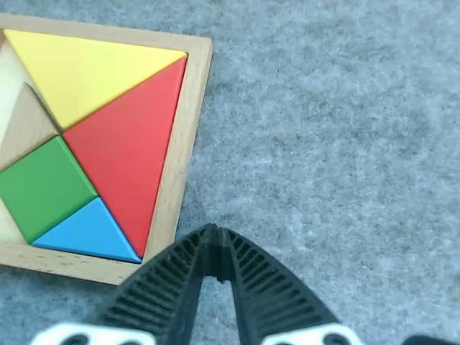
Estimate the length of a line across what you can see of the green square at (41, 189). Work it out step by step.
True span: about 3.4 cm
Endpoints: (9, 211), (79, 165)
Span in the image = sqrt((79 - 9)^2 + (211 - 165)^2) = 84 px
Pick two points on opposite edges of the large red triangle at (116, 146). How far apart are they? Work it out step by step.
True span: about 4.6 cm
Endpoints: (63, 135), (164, 157)
Span in the image = sqrt((164 - 63)^2 + (157 - 135)^2) = 103 px
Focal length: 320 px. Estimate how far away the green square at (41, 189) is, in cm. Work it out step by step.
Depth = focal length * true span / span in the image = 320 * 3.4 / 84 = 13.0 cm
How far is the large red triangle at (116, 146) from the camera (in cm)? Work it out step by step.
Depth = focal length * true span / span in the image = 320 * 4.6 / 103 = 14.3 cm
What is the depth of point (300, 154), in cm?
15.0
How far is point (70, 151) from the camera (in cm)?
14.4
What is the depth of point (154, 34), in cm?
15.9
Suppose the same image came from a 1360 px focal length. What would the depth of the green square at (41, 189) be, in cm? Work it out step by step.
Depth = focal length * true span / span in the image = 1360 * 3.4 / 84 = 55.0 cm
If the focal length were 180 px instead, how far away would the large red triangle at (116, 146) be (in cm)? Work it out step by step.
Depth = focal length * true span / span in the image = 180 * 4.6 / 103 = 8.0 cm
